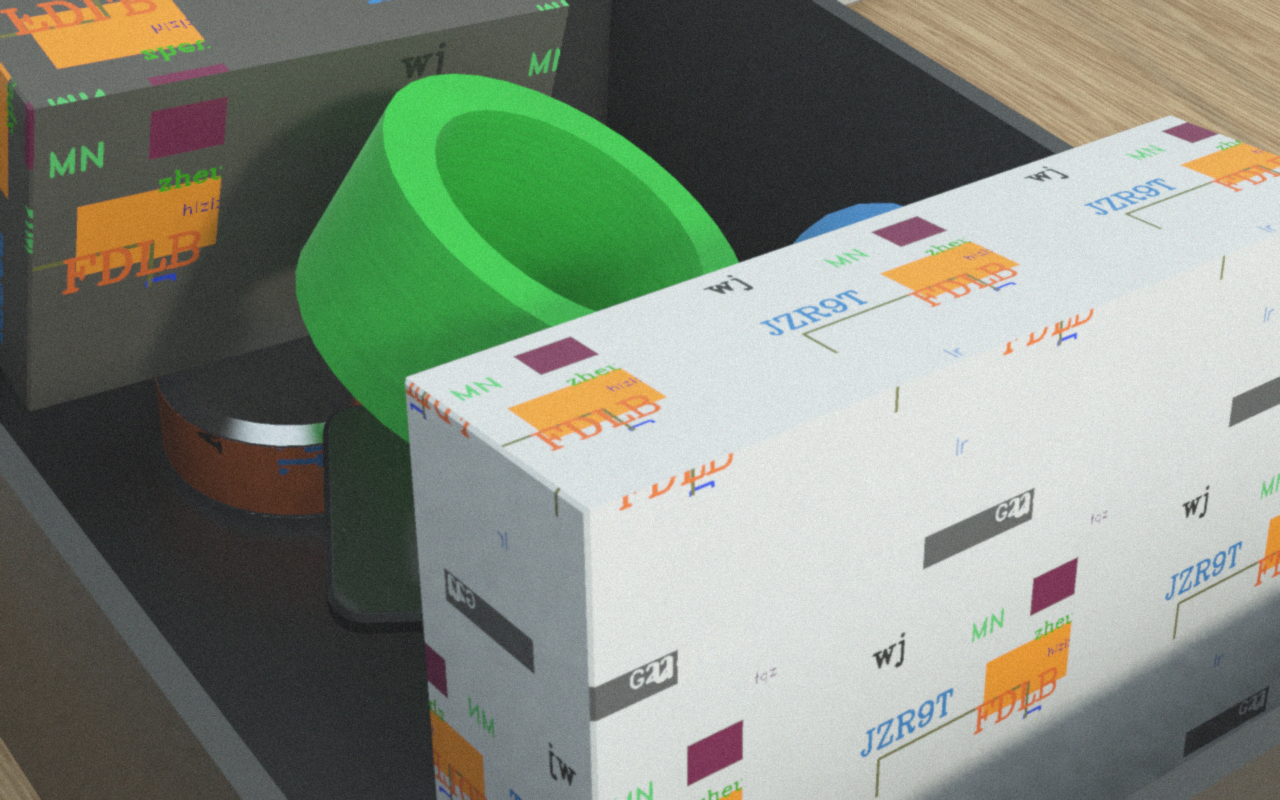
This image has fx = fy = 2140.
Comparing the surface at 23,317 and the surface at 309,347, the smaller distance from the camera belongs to the surface at 23,317.
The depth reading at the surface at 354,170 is 20.3 inches.
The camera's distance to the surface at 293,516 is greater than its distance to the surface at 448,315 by 5.5 inches.
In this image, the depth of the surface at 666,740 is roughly 15.5 inches.
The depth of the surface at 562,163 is 22.1 inches.
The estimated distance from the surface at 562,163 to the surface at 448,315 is 3.4 inches.
